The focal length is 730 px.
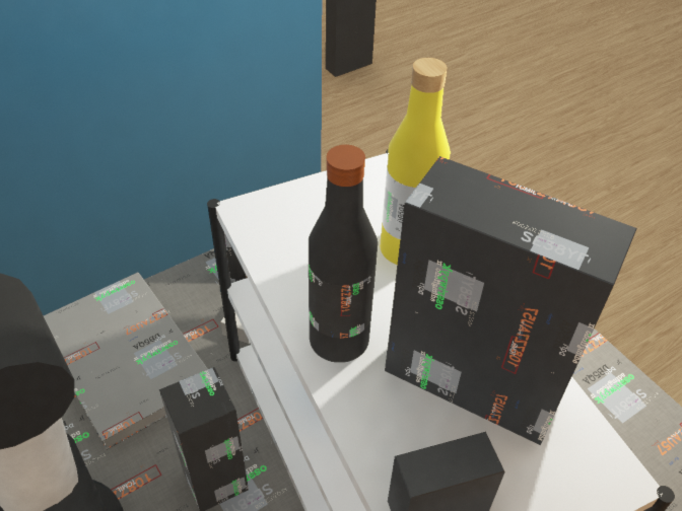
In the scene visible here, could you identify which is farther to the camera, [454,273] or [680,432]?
[680,432]

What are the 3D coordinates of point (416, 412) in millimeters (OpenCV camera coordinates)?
(69, 144, 670)

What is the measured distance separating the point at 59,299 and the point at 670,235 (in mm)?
1874

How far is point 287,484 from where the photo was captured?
3.113 ft

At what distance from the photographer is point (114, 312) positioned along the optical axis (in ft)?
3.62

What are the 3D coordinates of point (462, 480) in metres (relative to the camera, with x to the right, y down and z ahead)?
(0.090, 0.167, 0.540)

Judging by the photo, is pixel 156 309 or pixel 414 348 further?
pixel 156 309

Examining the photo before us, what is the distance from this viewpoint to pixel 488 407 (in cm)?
65.1

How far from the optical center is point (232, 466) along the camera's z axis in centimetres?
88.0

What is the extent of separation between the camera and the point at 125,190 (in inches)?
57.56

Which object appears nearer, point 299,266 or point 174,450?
point 299,266

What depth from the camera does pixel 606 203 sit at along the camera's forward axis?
2.48 metres

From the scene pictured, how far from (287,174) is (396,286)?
1.14 metres

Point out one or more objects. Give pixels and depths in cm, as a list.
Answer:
- box (206, 437): 80.6 cm
- book (122, 356): 104.9 cm
- bottle (413, 149): 68.3 cm

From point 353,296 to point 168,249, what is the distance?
1.08 metres

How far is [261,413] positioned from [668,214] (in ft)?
6.27

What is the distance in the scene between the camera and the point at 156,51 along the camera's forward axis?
51.38 inches

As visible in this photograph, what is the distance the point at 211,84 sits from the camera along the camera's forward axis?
141.9 centimetres
